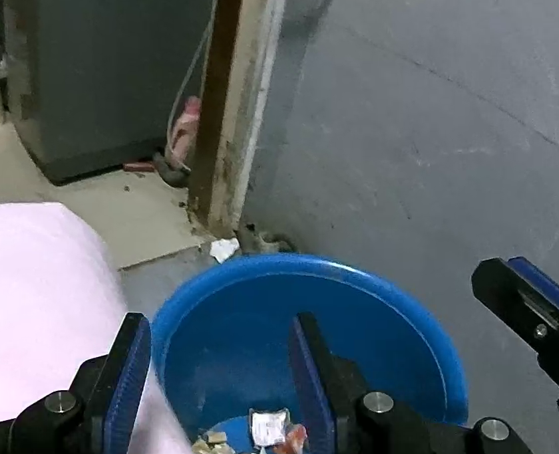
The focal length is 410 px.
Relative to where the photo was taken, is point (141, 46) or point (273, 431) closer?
point (273, 431)

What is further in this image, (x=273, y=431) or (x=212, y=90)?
(x=212, y=90)

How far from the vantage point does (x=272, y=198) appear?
1.021 metres

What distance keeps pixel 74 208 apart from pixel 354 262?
28.26 inches

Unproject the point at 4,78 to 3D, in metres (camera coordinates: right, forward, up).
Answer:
(-0.975, 1.160, 0.545)

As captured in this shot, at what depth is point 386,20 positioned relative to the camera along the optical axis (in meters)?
0.645

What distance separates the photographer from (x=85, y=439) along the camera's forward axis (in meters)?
0.065

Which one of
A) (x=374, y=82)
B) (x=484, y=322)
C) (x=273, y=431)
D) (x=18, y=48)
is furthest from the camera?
(x=18, y=48)

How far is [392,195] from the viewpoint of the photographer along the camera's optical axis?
29.51 inches

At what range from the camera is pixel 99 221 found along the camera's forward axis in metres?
0.967

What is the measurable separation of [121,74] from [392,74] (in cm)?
68.1

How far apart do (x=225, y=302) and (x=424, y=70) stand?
0.508 metres

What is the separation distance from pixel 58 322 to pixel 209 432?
1.184ft

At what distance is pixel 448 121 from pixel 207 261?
2.004ft

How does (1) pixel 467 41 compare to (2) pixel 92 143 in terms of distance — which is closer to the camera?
(1) pixel 467 41

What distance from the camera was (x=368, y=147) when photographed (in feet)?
2.506

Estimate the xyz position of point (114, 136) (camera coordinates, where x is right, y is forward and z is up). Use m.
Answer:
(-0.458, 1.058, 0.256)

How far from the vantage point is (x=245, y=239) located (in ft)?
3.316

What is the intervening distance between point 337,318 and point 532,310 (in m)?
0.300

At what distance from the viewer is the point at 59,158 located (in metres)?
0.988

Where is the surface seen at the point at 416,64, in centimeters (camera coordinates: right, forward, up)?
(24.1, 63.2, 27.1)

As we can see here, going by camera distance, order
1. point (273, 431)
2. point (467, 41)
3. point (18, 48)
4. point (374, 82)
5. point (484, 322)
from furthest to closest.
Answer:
point (18, 48) > point (374, 82) > point (484, 322) > point (467, 41) > point (273, 431)

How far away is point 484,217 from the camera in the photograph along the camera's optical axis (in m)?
0.614
